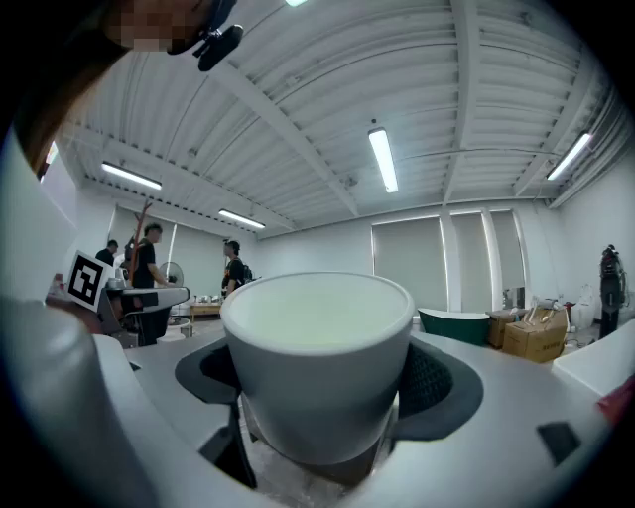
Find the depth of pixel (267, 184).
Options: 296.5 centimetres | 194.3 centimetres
296.5 centimetres
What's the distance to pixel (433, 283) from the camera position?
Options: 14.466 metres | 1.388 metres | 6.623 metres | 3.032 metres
3.032 metres
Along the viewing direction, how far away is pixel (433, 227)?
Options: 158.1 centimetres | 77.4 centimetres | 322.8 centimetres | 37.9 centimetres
322.8 centimetres
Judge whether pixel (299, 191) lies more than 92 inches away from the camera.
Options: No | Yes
Yes
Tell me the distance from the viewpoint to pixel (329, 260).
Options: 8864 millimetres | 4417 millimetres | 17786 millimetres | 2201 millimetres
4417 millimetres
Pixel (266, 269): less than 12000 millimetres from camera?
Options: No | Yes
Yes
